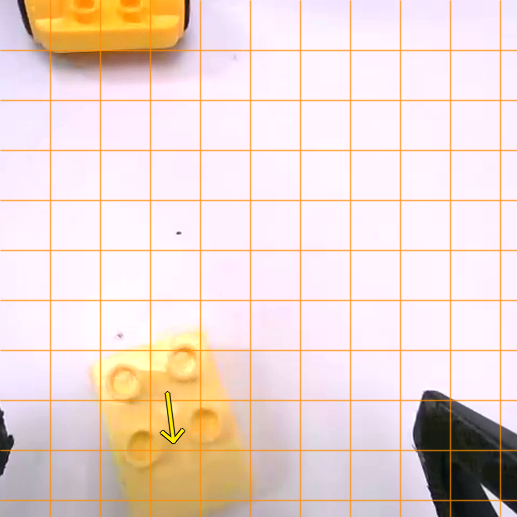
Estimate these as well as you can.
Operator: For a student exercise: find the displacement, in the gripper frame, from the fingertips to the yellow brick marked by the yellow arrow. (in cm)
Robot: The move is 0.9 cm to the left, 1.3 cm down and 0.5 cm forward.
